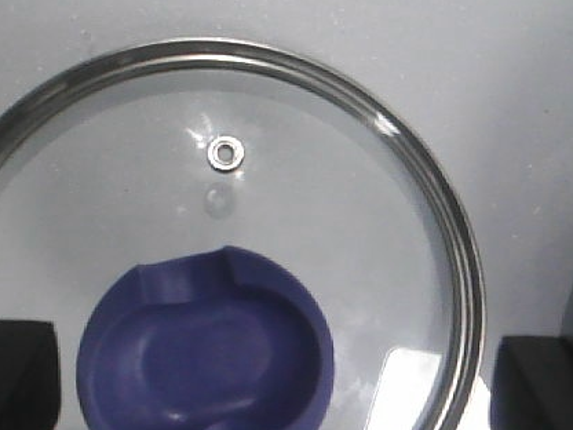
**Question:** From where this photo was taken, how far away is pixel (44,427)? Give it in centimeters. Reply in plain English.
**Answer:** In this image, the depth of pixel (44,427) is roughly 10 centimeters.

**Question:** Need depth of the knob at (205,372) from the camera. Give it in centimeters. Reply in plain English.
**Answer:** The estimated depth of the knob at (205,372) from the camera is 17 centimeters.

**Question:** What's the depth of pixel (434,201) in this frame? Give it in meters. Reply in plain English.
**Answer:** The distance from the camera to pixel (434,201) is 0.21 meters.

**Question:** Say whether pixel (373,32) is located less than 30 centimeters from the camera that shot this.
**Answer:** yes

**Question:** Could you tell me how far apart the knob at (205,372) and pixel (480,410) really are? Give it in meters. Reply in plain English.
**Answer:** The vector from the knob at (205,372) to pixel (480,410) has a length of 0.11 meters.

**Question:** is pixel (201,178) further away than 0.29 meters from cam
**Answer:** no

